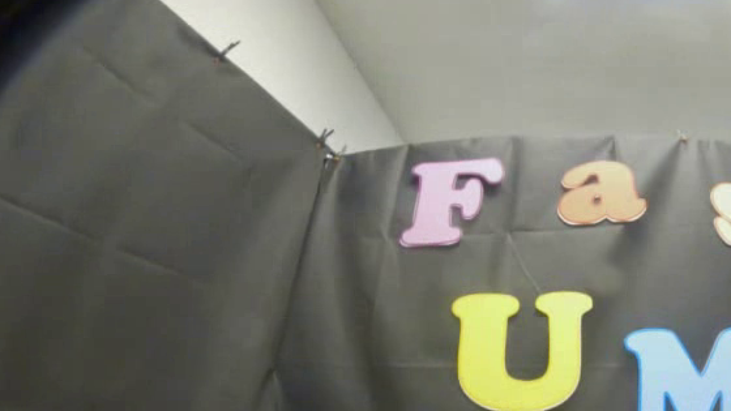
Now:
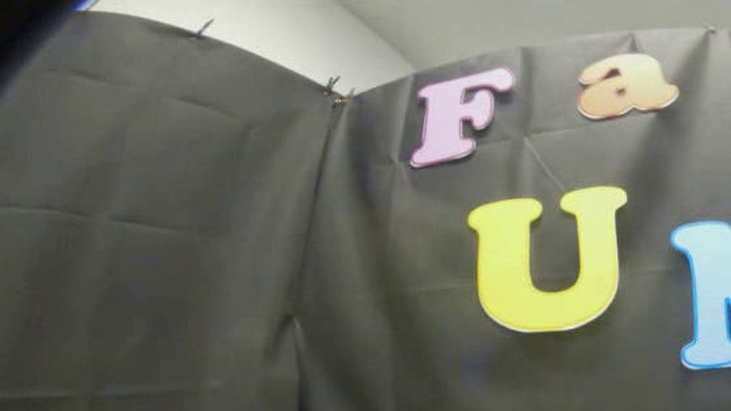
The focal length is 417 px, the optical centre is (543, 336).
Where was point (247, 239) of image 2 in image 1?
[239, 290]
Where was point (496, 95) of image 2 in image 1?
[486, 187]
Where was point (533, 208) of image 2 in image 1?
[511, 304]
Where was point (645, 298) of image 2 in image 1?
[600, 389]
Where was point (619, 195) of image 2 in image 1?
[586, 300]
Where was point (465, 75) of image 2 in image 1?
[458, 158]
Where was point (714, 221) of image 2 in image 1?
[661, 328]
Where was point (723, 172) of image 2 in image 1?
[674, 284]
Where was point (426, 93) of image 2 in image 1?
[420, 171]
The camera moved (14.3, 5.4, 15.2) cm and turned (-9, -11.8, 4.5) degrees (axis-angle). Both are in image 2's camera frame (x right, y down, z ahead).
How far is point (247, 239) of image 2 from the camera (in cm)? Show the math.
In image 1: (239, 290)
Lens distortion: too large to triangulate
Depth by eye ≈ 85.1 cm
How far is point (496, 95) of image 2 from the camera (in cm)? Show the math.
In image 1: (486, 187)
Lens distortion: too large to triangulate
Depth by eye ≈ 95.2 cm
